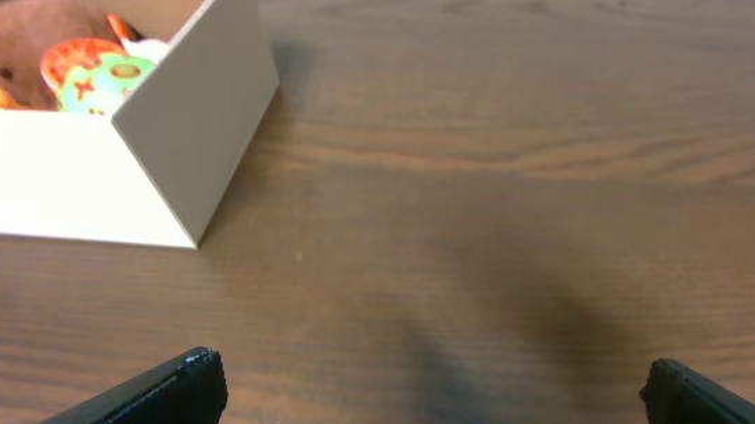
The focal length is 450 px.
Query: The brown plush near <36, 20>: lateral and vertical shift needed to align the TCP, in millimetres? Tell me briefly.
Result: Jog 262 mm left and 72 mm up.
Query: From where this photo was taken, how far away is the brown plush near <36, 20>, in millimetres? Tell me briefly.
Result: Roughly 294 mm from the viewpoint.
